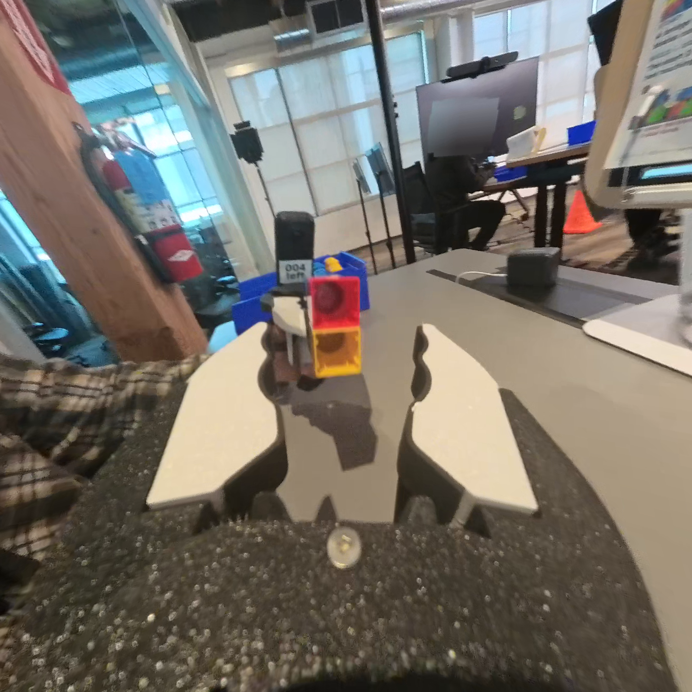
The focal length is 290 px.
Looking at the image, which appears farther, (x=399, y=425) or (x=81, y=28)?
(x=81, y=28)

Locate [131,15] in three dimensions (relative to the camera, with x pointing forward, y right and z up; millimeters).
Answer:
(2447, -1812, 2787)

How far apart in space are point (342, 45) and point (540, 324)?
5.573 m

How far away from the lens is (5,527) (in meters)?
0.280

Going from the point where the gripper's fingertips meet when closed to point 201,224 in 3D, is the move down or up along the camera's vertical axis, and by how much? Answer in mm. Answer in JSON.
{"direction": "up", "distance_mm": 1789}

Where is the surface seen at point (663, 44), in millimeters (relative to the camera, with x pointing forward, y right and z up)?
(268, 293, 279)

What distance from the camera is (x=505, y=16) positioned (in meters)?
4.411

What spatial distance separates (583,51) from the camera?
485.6 cm

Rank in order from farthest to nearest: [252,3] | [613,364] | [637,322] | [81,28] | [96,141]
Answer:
1. [252,3]
2. [81,28]
3. [96,141]
4. [637,322]
5. [613,364]

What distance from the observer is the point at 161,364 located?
428mm

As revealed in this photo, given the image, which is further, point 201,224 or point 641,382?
point 201,224

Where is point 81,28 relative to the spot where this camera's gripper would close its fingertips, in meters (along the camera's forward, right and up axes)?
(2.663, -2.556, 3.059)

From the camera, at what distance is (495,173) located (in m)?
2.337

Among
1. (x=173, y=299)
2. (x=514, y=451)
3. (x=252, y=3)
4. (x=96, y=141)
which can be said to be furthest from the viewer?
(x=252, y=3)

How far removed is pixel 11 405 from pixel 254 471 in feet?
1.497

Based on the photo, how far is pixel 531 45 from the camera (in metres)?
4.653

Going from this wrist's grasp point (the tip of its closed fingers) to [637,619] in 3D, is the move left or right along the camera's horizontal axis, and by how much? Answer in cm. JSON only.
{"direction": "right", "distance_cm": 4.5}

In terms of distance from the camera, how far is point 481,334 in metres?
0.436

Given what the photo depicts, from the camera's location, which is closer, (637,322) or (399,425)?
(399,425)

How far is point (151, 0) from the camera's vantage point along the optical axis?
2.111m

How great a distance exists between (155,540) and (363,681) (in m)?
0.041

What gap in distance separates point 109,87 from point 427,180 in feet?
12.717

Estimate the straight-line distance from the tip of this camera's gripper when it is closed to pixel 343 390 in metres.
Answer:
0.264

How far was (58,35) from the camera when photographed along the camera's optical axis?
2.787 meters

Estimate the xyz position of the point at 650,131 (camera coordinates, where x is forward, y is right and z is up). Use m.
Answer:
(0.286, 0.299, 0.212)

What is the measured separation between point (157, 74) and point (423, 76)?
3.728 m
